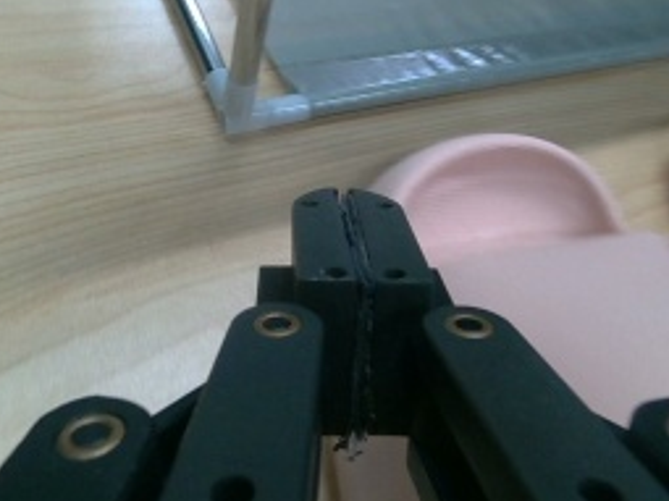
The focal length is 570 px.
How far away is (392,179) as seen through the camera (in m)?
0.186

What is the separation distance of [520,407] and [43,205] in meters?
0.169

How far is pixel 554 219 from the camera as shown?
21.2cm

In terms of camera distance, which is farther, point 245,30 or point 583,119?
point 583,119

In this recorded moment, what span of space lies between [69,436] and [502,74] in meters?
0.259

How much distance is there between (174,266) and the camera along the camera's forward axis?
0.601 feet

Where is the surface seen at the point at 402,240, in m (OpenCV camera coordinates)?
(0.011, -0.002, 0.097)

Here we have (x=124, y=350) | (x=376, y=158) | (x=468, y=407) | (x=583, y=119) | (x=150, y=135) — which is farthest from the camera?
(x=583, y=119)

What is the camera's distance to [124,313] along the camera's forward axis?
171 millimetres

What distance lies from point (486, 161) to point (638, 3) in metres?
0.233

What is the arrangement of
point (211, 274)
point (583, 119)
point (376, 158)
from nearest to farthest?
point (211, 274)
point (376, 158)
point (583, 119)

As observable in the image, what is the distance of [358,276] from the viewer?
87mm

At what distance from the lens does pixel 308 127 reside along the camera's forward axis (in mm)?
230

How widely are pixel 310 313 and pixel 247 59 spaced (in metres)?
0.133

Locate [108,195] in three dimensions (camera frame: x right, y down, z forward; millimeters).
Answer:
(-77, -19, 190)

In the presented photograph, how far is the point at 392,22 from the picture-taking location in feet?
0.908

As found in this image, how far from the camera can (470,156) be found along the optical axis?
0.625 feet

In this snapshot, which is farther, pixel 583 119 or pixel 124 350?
pixel 583 119

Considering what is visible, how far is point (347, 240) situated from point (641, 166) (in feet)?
0.746

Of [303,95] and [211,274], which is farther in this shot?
[303,95]

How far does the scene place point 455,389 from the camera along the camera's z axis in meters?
0.068

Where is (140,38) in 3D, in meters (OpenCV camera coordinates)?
(-0.081, -0.088, 0.230)

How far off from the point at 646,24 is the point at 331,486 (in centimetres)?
32.2
